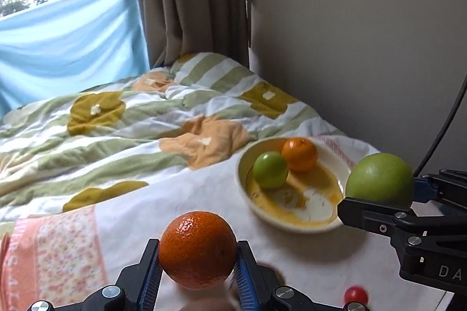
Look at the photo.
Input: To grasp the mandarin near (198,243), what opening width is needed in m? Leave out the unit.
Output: 0.034
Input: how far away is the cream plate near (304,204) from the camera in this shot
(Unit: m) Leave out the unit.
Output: 0.335
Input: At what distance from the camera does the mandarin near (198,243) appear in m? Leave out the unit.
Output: 0.097
